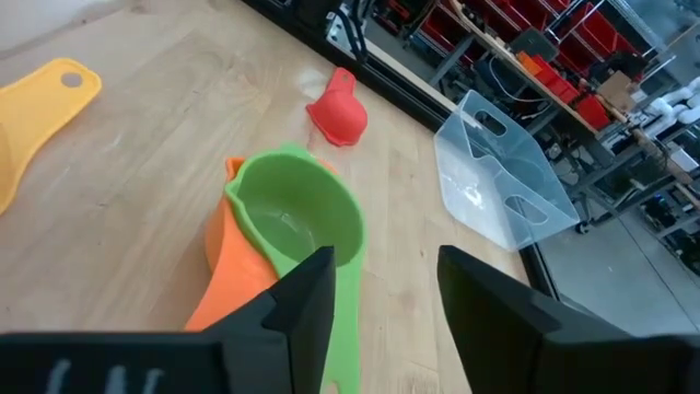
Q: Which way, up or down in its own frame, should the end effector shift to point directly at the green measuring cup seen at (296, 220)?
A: down
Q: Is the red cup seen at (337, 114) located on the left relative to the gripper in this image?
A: yes
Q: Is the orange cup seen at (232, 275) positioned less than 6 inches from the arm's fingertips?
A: yes
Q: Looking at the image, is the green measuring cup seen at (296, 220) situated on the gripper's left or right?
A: left
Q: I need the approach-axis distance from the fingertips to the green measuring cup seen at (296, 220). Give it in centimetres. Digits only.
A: 11.1
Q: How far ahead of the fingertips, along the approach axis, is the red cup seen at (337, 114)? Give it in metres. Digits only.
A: 0.253
